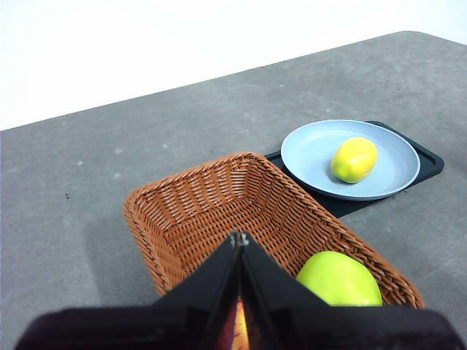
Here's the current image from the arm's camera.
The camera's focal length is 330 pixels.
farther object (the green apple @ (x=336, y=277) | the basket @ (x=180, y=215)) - the basket
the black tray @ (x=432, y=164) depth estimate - 517 millimetres
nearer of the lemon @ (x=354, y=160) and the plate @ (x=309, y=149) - the lemon
